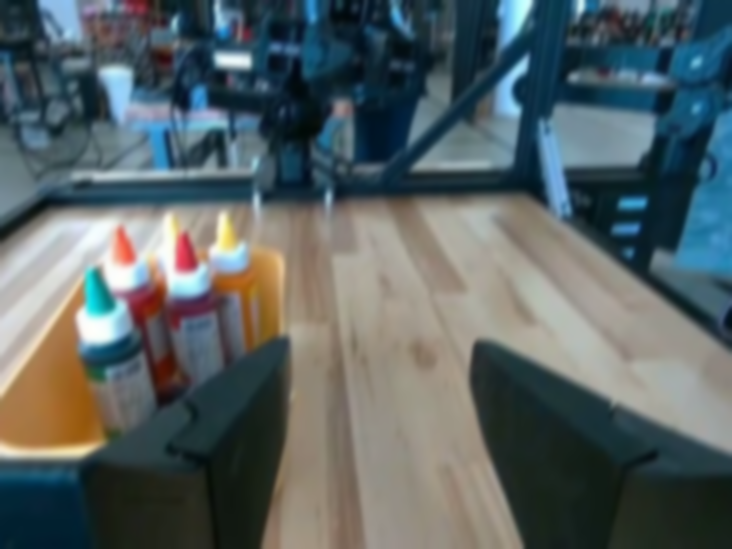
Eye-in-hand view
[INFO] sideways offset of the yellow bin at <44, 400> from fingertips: Left 7.0 in
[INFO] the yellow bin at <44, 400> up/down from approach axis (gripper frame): Down 4.0 in
